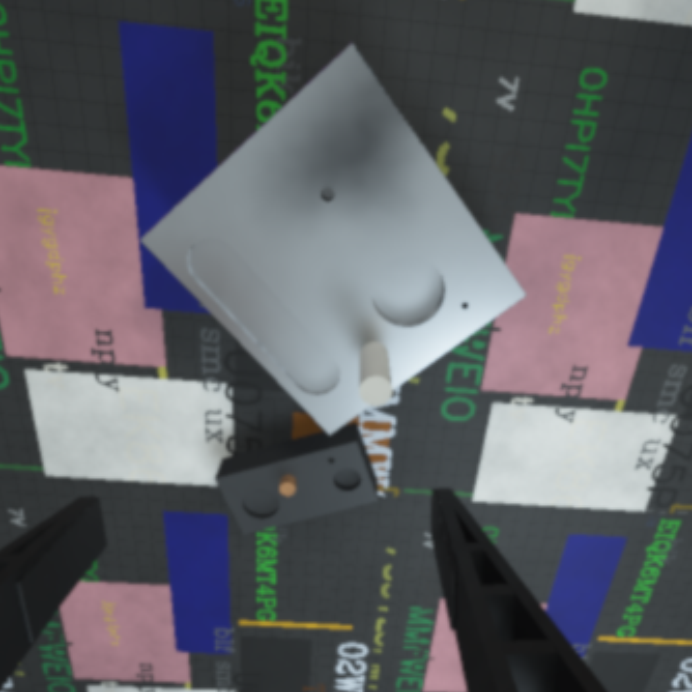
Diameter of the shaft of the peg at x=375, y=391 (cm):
1.9
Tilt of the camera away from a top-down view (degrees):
22
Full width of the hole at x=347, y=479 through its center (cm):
2.2
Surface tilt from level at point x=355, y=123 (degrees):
0
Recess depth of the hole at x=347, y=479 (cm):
0.7
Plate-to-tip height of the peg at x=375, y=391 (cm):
5.0
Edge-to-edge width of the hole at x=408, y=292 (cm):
4.4
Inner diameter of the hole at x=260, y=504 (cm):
3.0
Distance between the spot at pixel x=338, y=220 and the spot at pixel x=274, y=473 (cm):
21.6
